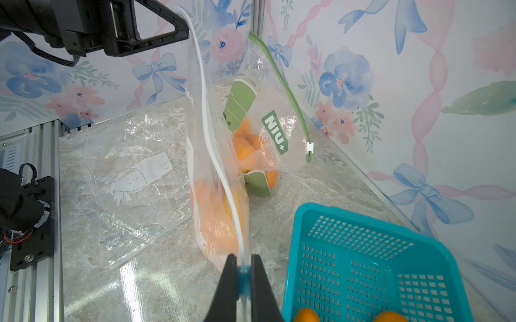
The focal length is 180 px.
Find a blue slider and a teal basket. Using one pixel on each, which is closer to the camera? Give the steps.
Blue slider: at (243, 274), depth ≈ 8.3 cm
Teal basket: at (363, 220), depth ≈ 33.8 cm
Compare the depths: 8.3 < 33.8
Answer: blue slider
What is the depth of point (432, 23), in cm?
30.1
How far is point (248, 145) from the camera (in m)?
0.342
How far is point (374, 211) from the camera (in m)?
0.453
